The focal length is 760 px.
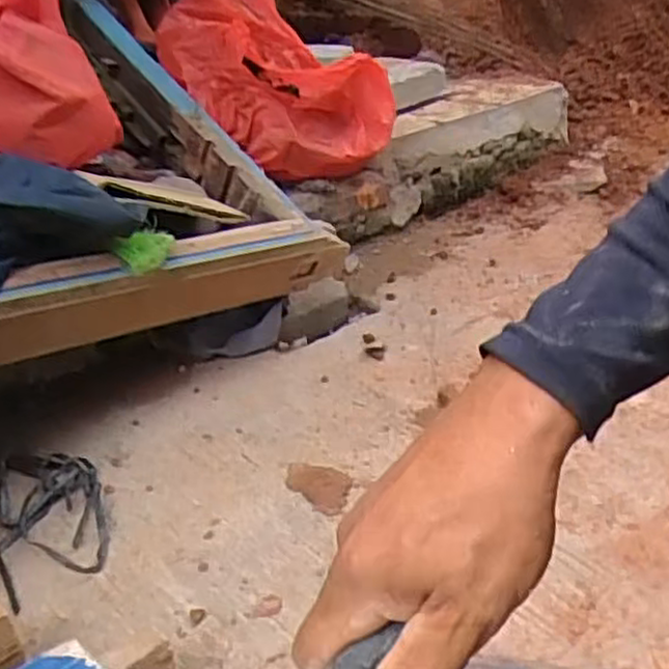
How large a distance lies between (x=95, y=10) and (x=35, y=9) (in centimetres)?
35.9

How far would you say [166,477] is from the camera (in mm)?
944

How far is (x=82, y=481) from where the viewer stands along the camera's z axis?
0.926m

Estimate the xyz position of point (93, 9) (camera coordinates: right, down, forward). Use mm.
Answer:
(-428, -578, 1362)

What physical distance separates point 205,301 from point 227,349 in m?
0.135

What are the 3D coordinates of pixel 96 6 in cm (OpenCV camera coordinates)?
(-42.4, -58.5, 136.5)

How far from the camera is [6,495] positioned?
0.919 metres

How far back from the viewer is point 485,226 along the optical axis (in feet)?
5.621

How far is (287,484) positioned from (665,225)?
0.682 m

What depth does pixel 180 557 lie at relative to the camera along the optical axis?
832mm

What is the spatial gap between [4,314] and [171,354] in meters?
0.332

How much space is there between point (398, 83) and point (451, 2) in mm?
914

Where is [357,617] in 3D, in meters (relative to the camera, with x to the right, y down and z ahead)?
(0.009, 0.109, 0.296)

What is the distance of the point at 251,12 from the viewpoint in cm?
140.1

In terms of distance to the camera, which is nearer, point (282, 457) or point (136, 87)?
point (282, 457)

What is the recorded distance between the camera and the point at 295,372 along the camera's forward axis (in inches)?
45.18

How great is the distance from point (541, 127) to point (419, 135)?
56.4cm

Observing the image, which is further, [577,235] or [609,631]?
[577,235]

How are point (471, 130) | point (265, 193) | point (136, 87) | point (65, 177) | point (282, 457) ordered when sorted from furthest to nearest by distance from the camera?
point (471, 130) > point (136, 87) > point (265, 193) > point (282, 457) > point (65, 177)

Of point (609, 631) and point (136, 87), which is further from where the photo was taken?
point (136, 87)

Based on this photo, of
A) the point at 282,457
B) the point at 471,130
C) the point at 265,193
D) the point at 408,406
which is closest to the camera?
the point at 282,457

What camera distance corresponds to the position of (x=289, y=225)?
3.755ft

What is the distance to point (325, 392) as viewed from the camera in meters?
1.104
